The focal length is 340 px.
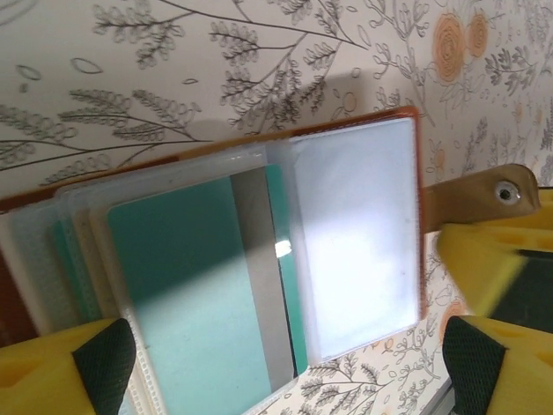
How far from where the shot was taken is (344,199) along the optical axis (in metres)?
0.129

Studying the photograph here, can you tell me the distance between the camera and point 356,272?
0.139m

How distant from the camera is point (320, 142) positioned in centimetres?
12.1

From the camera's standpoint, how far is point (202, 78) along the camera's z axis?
112 mm

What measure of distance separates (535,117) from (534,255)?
0.271m

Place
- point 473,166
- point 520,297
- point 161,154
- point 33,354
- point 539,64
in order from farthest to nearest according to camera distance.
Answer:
1. point 539,64
2. point 473,166
3. point 520,297
4. point 161,154
5. point 33,354

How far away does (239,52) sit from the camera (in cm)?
11.8

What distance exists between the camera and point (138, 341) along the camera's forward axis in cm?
9.8

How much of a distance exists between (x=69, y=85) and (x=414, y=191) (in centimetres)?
12.4

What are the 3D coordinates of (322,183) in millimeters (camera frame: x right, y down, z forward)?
(17, -9, 125)

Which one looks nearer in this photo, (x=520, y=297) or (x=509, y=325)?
(x=509, y=325)

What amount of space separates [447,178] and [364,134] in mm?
130

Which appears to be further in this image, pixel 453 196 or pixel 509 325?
pixel 453 196

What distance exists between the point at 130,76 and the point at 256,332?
9.2cm

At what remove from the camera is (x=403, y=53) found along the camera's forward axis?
177 mm

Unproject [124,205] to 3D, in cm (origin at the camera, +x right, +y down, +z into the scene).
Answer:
(-3.9, 0.0, 8.9)

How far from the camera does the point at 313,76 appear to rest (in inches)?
5.53

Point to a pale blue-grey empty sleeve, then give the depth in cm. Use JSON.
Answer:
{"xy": [353, 251], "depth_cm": 13.6}
